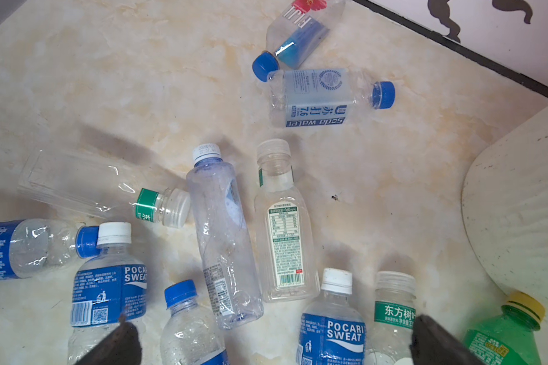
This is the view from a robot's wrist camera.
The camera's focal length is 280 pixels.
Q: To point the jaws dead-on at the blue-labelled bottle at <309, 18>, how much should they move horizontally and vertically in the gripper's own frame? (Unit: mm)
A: 51mm right; 92mm up
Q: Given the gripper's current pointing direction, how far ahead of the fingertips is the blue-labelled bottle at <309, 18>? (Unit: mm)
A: around 355mm
